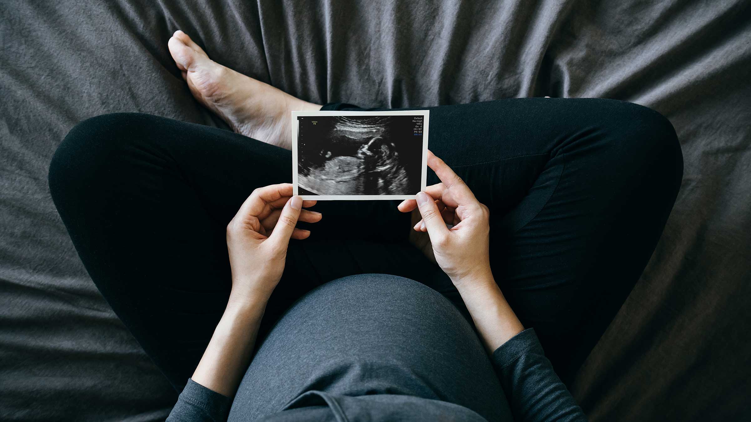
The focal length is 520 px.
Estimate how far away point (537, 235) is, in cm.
62.1
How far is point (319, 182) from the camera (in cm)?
60.3
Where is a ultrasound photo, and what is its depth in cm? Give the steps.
Pixel: (360, 155)
Edges: (296, 157), (425, 151)
Size in the image = √((425 - 296)² + (157 - 151)²) = 129 px
Physical size ≈ 14.9 cm
Distance from the camera = focal length · physical size / size in the image = 520 · 14.9 / 129 = 60.1 cm
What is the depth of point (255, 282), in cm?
57.8
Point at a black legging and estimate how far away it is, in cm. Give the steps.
Pixel: (500, 148)
Edges: (68, 229), (671, 206)
Size in the image = √((671 - 68)² + (229 - 206)²) = 603 px
Physical size ≈ 70.6 cm
Distance from the camera = focal length · physical size / size in the image = 520 · 70.6 / 603 = 60.9 cm
